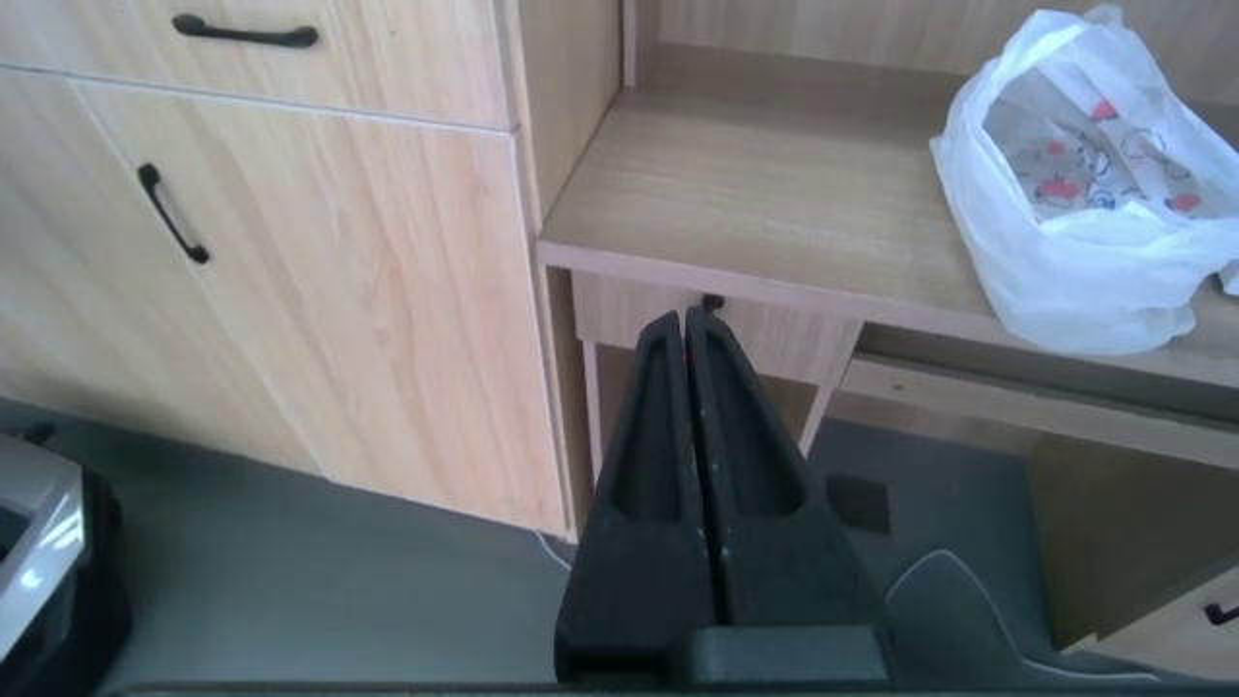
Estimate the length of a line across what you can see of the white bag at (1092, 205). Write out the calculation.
Real size ≈ 27.6 cm
Edges: (980, 70), (1192, 326)
Apparent size = √((1192 - 980)² + (326 - 70)²) = 332 px
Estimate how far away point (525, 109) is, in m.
0.471
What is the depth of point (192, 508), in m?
1.107
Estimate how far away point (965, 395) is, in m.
0.576
